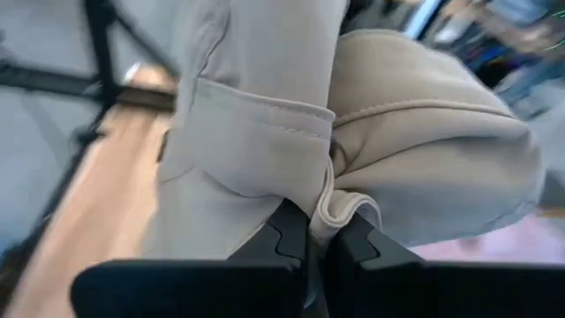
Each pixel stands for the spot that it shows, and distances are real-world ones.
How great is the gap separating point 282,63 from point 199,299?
0.241ft

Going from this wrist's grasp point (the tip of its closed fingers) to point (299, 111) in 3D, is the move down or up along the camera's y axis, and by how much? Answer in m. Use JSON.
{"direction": "up", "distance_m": 0.033}

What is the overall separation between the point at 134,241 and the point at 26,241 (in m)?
0.15

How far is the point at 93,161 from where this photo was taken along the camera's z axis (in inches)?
21.47

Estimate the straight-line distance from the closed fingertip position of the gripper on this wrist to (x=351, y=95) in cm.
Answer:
5.1

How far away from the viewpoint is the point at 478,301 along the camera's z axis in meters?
0.04

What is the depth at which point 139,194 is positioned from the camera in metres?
0.53

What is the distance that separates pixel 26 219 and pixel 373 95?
0.56m

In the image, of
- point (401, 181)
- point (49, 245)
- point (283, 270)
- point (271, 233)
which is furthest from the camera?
point (49, 245)

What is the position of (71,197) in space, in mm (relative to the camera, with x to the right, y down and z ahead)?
(-361, 64, 487)

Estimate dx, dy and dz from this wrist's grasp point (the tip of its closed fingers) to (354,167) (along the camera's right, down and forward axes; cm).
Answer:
(1.7, -1.6, 0.1)

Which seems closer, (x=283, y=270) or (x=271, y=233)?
(x=283, y=270)

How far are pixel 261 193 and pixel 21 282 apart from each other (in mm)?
485

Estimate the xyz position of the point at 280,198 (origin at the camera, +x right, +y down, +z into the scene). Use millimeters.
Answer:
(-1, 12, 93)

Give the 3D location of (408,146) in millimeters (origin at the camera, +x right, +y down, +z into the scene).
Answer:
(48, -5, 109)

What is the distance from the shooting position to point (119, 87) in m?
0.65

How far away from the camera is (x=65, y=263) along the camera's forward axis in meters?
0.42

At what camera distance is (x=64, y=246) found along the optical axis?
0.43 meters

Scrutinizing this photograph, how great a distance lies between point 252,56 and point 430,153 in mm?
74

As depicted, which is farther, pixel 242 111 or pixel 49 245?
pixel 49 245

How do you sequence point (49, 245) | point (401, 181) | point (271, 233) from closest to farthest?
1. point (271, 233)
2. point (401, 181)
3. point (49, 245)

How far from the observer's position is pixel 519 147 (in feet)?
0.38

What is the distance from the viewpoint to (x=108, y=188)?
516 millimetres

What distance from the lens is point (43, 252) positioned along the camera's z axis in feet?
1.38

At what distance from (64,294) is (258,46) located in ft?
1.57

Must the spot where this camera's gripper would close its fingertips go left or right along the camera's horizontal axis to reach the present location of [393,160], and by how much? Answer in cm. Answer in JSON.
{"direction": "right", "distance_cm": 3.1}
